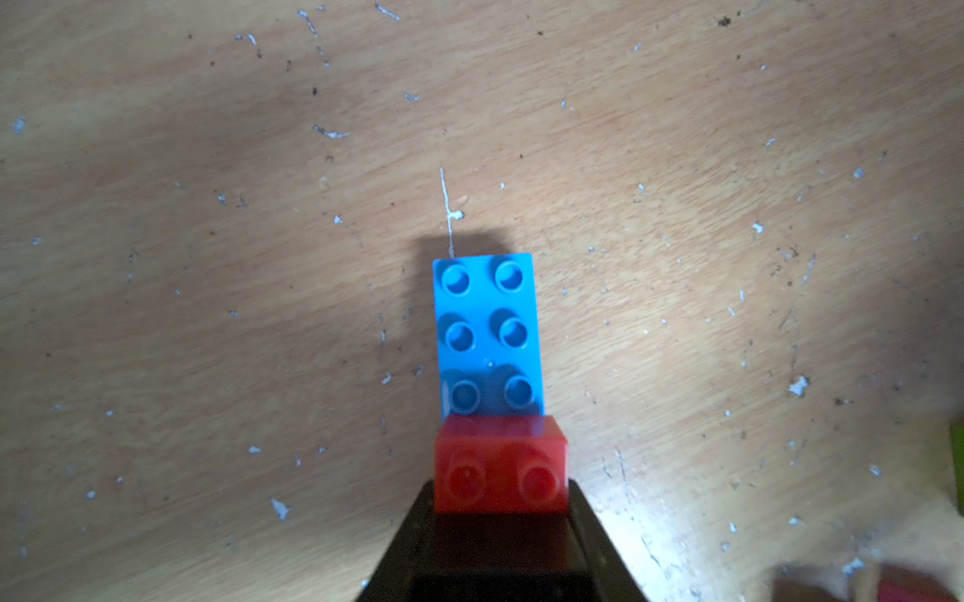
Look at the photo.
How much space is there between your fingertips and the small red lego brick at <500, 456>?
0.8 inches
